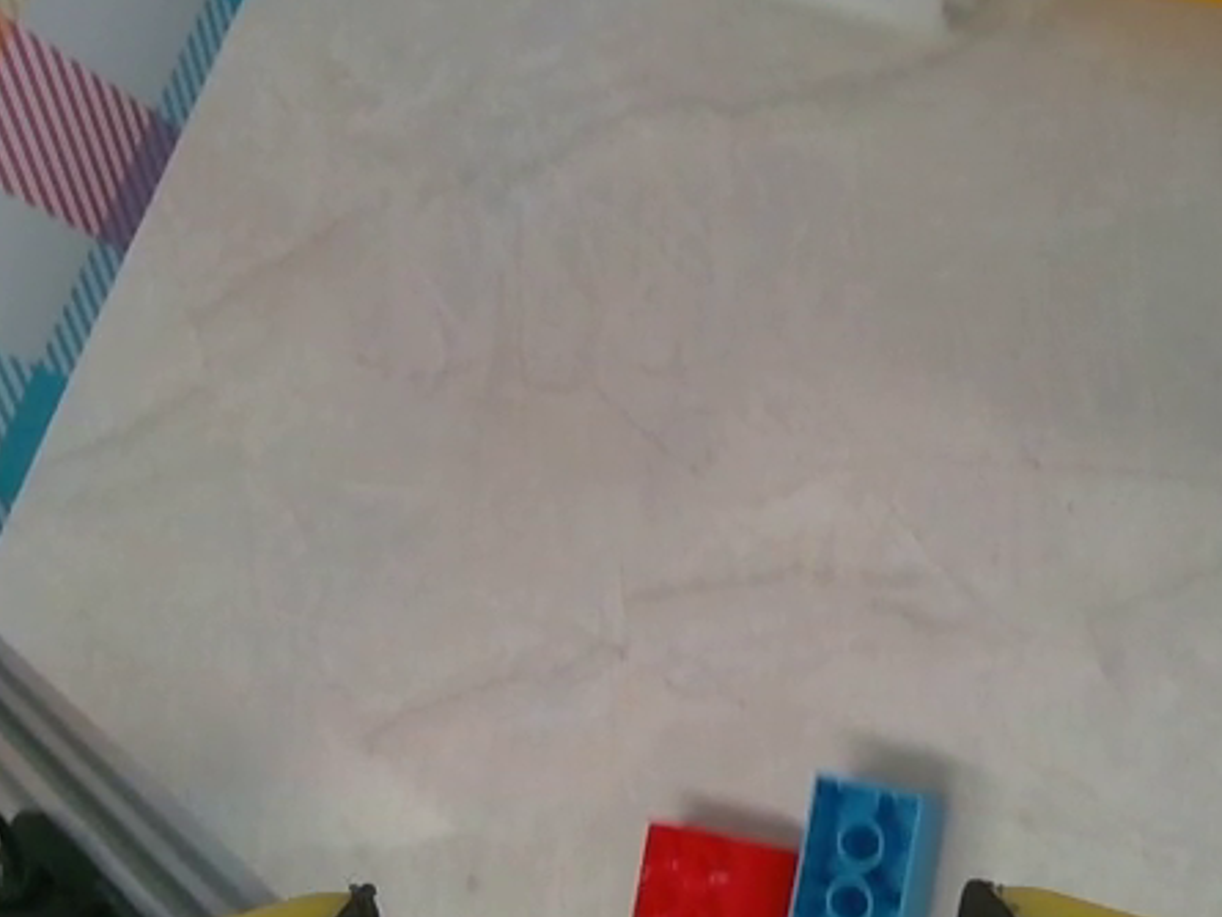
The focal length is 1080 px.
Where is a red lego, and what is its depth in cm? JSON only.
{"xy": [712, 890], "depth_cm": 31.4}
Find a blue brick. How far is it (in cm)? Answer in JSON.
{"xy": [866, 879], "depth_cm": 29.1}
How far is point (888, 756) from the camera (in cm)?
31.4
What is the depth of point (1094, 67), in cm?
33.3
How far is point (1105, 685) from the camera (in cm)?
28.8
